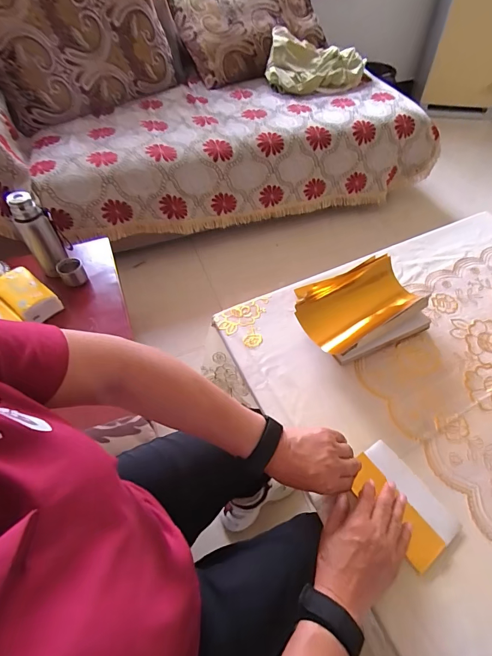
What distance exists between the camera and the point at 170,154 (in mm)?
1258

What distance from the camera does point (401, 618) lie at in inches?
15.36

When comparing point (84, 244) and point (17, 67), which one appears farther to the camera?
point (17, 67)

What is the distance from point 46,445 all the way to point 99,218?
1165 millimetres

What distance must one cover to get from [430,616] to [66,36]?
1.924 meters

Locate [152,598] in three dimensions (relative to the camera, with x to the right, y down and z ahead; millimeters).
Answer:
(-66, 195, 271)

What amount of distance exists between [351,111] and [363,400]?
127.7cm

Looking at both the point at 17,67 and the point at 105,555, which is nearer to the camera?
the point at 105,555

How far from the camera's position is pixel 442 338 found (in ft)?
1.954

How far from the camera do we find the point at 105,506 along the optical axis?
263mm

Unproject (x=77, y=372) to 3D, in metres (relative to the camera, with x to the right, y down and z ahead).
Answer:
(-0.151, 0.040, 0.345)

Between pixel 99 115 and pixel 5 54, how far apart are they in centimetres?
32.0

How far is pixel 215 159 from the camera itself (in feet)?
4.199

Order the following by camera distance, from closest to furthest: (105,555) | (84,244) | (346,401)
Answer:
(105,555)
(346,401)
(84,244)

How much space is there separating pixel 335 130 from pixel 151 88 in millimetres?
832

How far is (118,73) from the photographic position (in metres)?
1.481

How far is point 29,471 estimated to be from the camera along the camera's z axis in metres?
0.235

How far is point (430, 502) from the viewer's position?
44.6 cm

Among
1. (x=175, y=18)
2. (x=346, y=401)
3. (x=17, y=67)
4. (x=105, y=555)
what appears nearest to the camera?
(x=105, y=555)

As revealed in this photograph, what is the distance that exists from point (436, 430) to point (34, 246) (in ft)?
3.227

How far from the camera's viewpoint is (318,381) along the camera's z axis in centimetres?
57.1

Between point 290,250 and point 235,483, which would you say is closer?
point 235,483

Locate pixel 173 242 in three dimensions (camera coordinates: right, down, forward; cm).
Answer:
(-27.7, -33.9, 146.0)
